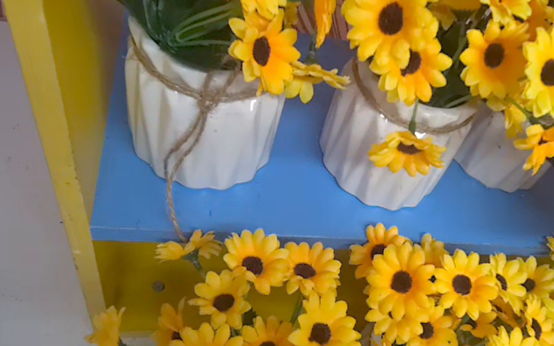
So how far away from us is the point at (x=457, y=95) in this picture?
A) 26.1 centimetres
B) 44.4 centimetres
A

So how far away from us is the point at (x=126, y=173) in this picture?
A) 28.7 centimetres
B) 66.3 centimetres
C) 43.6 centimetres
A

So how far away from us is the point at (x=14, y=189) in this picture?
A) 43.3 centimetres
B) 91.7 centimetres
A

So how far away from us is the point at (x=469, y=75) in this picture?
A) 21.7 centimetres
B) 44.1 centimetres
A

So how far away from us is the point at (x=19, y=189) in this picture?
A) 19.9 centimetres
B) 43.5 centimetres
B

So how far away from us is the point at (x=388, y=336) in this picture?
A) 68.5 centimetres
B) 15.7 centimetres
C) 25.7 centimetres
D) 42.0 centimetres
C

